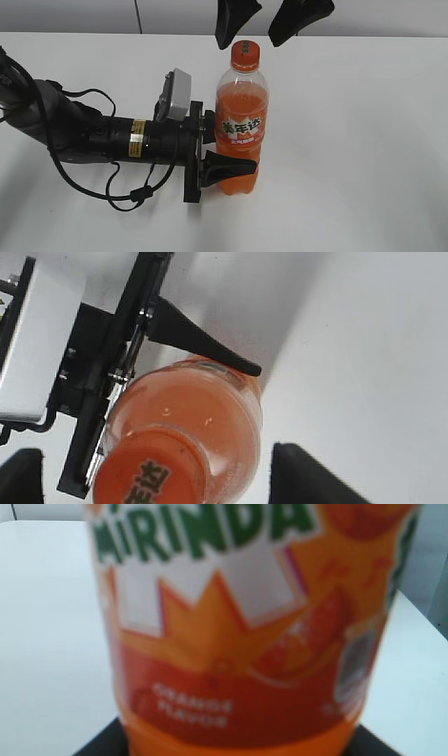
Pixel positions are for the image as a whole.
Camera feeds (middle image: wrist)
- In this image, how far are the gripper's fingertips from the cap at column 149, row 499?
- That's about 0.5 cm.
